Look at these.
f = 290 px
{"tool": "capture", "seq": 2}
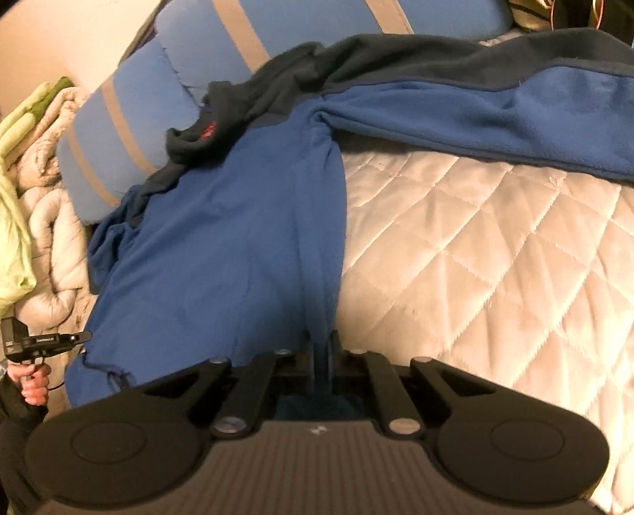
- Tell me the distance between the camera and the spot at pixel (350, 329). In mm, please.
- 181mm.
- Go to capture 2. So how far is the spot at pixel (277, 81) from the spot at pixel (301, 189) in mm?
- 236mm.
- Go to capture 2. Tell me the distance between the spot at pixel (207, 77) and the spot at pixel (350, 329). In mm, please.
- 500mm.
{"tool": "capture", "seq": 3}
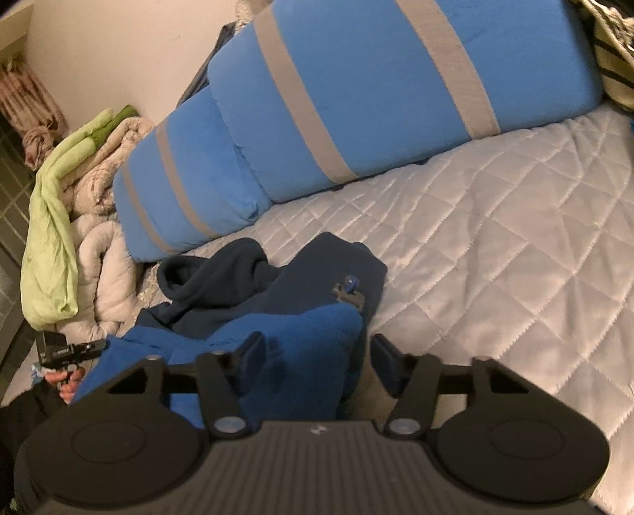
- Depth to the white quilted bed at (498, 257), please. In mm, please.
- 187mm.
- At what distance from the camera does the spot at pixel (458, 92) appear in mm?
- 274mm.
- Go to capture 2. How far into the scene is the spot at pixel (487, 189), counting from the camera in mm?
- 183mm.
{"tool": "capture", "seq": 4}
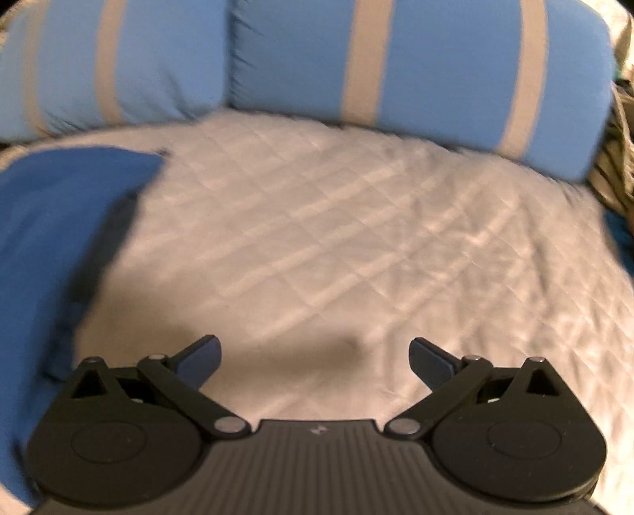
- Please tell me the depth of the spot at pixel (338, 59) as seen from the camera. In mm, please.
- 301mm.
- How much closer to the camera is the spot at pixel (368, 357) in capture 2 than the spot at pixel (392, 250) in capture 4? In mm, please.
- 152mm.
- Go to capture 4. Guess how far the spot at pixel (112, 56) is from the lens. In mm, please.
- 283mm.
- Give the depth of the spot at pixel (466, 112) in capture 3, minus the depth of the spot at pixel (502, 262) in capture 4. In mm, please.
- 47mm.
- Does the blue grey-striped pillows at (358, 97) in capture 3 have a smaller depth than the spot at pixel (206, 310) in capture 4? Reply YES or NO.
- NO.
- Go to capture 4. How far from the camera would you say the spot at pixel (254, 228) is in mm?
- 253mm.
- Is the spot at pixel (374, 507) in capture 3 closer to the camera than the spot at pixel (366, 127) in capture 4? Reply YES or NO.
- YES.
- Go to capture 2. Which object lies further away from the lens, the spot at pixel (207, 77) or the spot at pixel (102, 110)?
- The spot at pixel (102, 110).
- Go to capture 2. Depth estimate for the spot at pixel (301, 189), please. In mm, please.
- 250mm.
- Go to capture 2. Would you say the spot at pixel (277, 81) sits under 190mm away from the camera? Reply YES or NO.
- NO.
